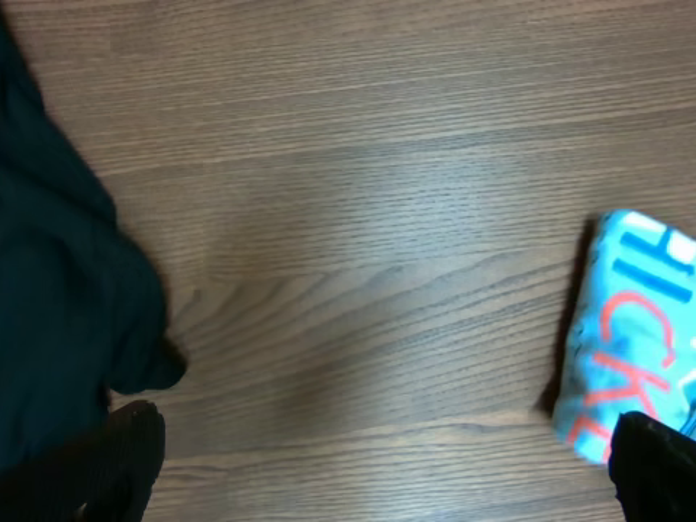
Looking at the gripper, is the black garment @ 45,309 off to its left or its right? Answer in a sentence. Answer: It's left for the black garment @ 45,309.
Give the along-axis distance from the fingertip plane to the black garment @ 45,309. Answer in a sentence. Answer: The black garment @ 45,309 is 18.8 centimeters ahead.
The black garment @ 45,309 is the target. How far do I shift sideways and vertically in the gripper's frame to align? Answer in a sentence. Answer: Shift 22.5 centimeters left and 8.9 centimeters down.
